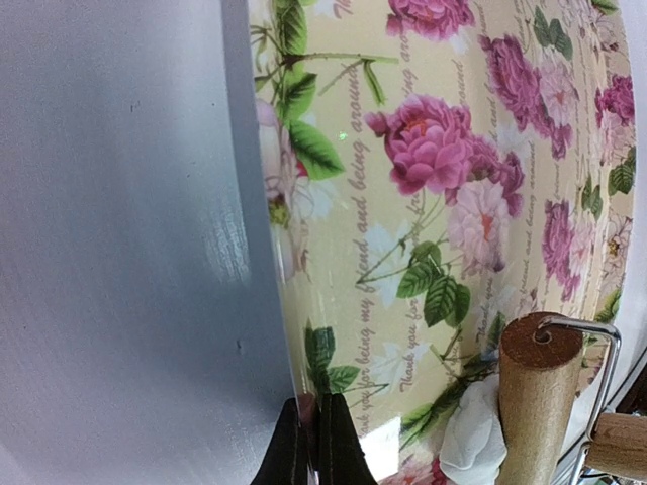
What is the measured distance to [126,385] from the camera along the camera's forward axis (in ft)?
0.257

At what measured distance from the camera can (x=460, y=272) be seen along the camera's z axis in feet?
0.340

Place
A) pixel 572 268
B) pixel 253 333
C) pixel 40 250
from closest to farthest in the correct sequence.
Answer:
1. pixel 40 250
2. pixel 253 333
3. pixel 572 268

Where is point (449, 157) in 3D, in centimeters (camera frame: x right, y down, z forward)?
(3.9, -2.3, 9.3)

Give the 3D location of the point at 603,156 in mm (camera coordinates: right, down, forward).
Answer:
(152, -42, 134)

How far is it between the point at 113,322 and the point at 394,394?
0.088 meters

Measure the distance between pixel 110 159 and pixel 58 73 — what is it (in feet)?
0.085

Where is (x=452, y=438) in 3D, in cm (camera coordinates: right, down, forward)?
(5.4, 7.9, 11.2)

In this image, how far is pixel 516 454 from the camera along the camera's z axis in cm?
9.8

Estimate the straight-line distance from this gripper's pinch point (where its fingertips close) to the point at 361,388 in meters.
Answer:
0.016

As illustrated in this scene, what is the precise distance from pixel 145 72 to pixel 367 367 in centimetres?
9.9

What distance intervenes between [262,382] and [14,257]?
0.076 m

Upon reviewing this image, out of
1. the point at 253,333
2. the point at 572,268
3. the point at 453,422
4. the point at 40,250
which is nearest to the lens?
the point at 40,250

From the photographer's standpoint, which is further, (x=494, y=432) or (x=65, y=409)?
(x=494, y=432)

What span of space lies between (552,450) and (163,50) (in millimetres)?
183

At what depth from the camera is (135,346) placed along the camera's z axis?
7.8 centimetres

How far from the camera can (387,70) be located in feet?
0.270

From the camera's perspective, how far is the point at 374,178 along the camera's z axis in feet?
0.284

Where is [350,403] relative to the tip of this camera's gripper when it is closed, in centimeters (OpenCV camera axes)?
(1.1, 0.0, 0.4)

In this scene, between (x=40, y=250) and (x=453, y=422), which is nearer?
(x=40, y=250)

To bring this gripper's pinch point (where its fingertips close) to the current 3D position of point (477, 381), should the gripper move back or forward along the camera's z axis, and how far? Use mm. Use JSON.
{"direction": "forward", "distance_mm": 22}

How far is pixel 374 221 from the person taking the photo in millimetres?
89

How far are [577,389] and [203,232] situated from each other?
235mm

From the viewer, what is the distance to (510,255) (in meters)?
0.112

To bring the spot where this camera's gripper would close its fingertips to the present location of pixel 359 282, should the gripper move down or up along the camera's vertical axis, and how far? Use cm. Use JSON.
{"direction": "up", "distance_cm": 4.0}

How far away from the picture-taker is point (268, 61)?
0.240ft

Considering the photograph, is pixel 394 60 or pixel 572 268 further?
pixel 572 268
